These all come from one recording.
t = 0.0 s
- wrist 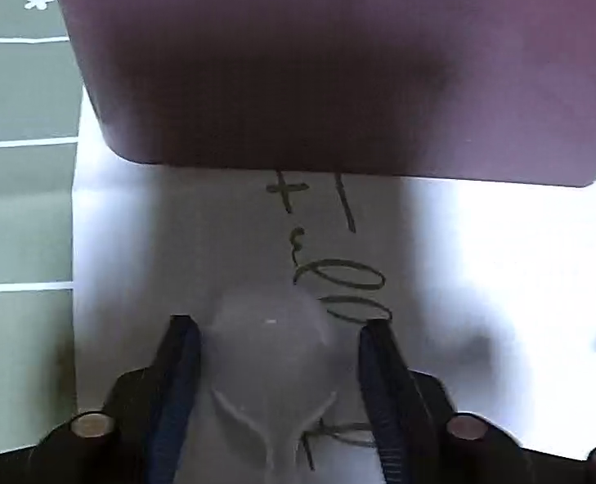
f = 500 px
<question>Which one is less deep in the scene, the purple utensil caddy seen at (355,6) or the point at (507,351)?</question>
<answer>That would be the purple utensil caddy seen at (355,6).</answer>
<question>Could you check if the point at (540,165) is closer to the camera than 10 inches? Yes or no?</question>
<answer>yes</answer>
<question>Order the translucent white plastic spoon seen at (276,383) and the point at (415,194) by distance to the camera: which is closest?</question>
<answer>Looks like the translucent white plastic spoon seen at (276,383).</answer>
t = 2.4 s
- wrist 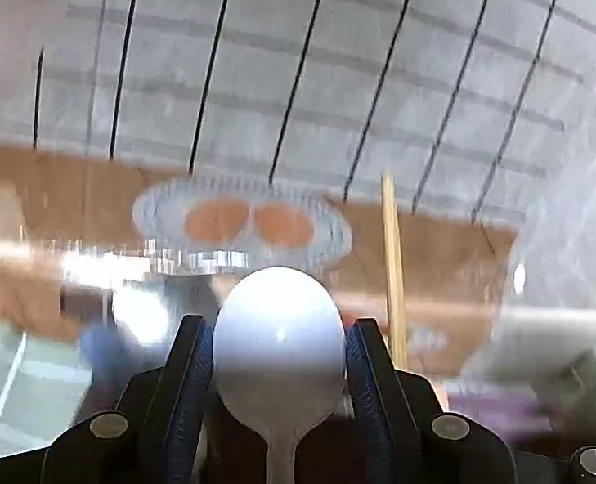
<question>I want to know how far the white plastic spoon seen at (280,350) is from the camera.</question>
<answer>The white plastic spoon seen at (280,350) sits about 5.0 inches away.</answer>
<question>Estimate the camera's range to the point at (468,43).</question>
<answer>Approximately 9.0 inches.</answer>
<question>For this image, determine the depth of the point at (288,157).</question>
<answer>It's 9.8 inches away.</answer>
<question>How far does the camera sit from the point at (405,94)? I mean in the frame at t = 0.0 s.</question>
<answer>The camera is 4.7 inches from the point at (405,94).</answer>
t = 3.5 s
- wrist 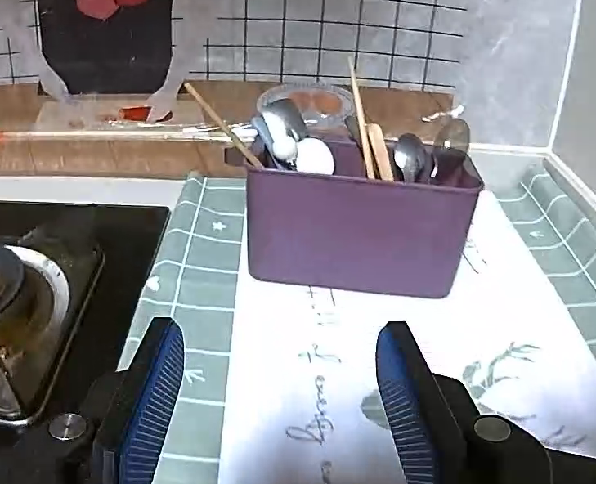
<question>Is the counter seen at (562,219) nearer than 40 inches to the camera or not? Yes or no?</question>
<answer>yes</answer>
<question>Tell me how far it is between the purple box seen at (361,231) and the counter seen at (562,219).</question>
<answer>It comes to 10.7 inches.</answer>
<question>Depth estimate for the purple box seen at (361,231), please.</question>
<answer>Depth: 15.7 inches.</answer>
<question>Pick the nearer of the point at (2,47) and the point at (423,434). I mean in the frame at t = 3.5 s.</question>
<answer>The nearer one is the point at (423,434).</answer>
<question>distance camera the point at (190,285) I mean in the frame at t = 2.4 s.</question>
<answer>I'd estimate 6.1 inches.</answer>
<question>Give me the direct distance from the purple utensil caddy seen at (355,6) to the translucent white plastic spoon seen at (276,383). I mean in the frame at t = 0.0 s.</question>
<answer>Roughly 3.7 inches in a straight line.</answer>
